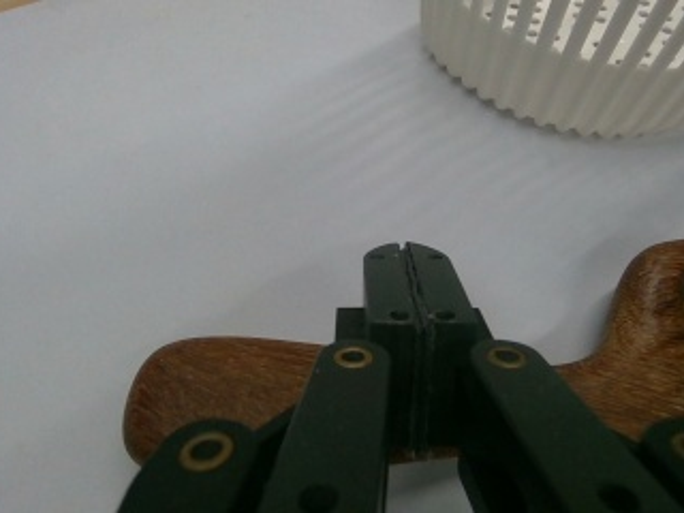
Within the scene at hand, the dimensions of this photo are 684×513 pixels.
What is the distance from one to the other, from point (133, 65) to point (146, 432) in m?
0.152

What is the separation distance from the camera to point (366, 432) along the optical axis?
0.177 feet

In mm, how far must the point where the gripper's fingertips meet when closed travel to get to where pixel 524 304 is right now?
39

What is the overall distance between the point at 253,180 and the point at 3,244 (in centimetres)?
7.7

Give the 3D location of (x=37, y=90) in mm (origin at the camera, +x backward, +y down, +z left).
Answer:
(-177, -63, 115)

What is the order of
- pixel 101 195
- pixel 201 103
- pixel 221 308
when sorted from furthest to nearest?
pixel 201 103 > pixel 101 195 > pixel 221 308

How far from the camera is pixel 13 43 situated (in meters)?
0.193

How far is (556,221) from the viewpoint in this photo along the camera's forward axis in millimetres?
138

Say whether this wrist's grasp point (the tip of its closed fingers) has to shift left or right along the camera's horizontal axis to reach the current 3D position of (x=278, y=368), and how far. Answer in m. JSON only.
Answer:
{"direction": "left", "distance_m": 0.026}

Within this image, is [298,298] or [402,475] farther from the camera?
[298,298]

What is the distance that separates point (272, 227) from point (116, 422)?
0.066 metres

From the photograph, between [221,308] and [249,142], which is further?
[249,142]

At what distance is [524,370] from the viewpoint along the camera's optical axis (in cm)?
6.5

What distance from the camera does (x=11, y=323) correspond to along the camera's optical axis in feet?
0.422

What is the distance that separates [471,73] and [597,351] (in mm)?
101

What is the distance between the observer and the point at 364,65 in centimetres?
17.8

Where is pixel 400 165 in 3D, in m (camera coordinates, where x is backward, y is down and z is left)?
(-0.151, -0.030, -0.019)

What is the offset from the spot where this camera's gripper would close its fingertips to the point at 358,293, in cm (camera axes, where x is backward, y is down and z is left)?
(-1.5, 0.3, 0.8)

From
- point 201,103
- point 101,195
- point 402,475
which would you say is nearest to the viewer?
point 402,475

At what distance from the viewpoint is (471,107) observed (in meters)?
0.164

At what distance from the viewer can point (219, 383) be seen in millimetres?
102

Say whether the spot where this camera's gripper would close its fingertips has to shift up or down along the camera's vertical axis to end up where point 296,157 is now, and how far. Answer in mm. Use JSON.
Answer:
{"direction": "up", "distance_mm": 41}

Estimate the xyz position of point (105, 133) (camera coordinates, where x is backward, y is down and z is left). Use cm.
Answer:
(-16.4, -4.3, 8.3)

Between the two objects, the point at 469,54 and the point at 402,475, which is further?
the point at 469,54

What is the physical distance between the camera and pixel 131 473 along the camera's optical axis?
0.355ft

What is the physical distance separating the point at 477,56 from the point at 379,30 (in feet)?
0.181

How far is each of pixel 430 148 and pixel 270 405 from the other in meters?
0.103
